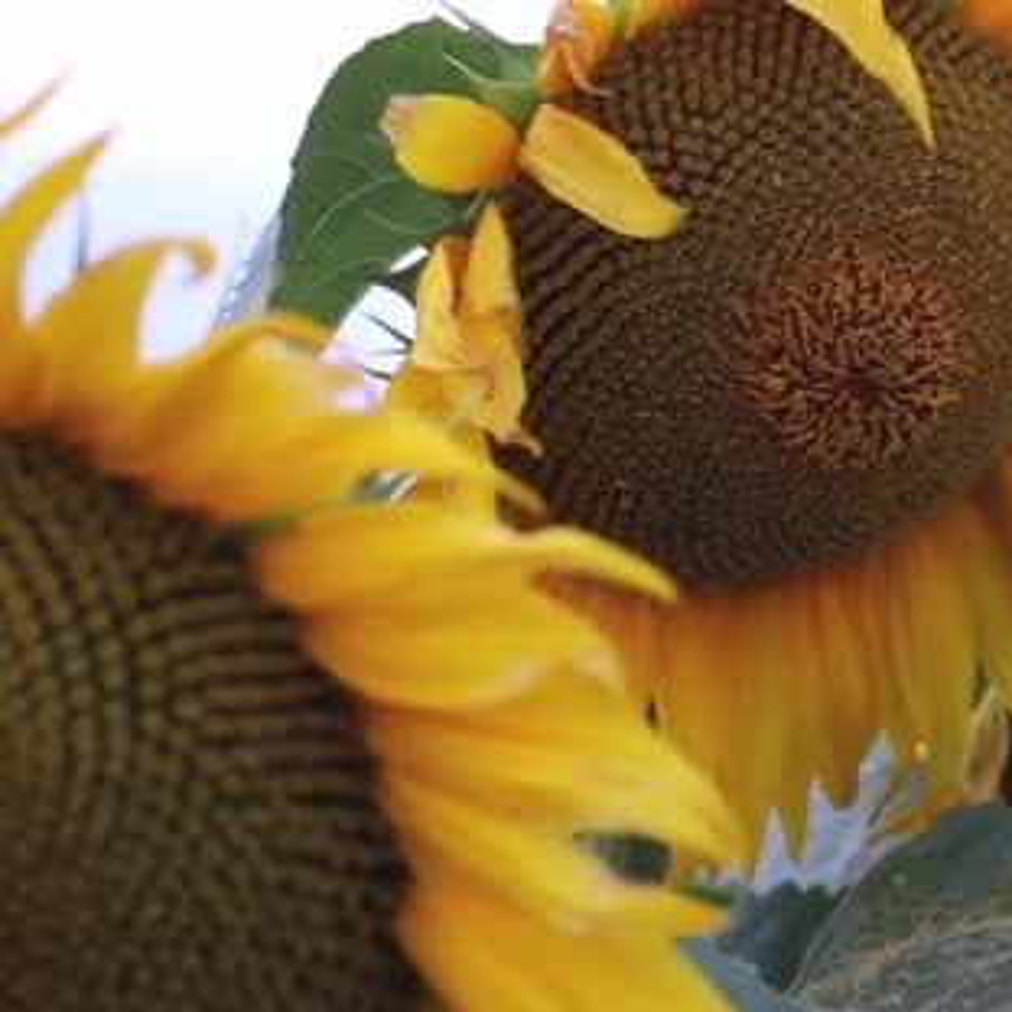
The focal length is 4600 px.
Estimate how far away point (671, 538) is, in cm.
131.6
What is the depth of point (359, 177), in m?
1.25
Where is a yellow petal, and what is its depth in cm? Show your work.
Location: (453, 649)
Opposite edges: (310, 652), (606, 645)
Span in the image = sqrt((606 - 310)^2 + (652 - 645)^2) = 296 px
Real span ≈ 6.6 cm
Distance from the camera = focal length * real span / span in the image = 4600 * 6.6 / 296 = 102.6 cm
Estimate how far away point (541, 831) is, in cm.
103.0
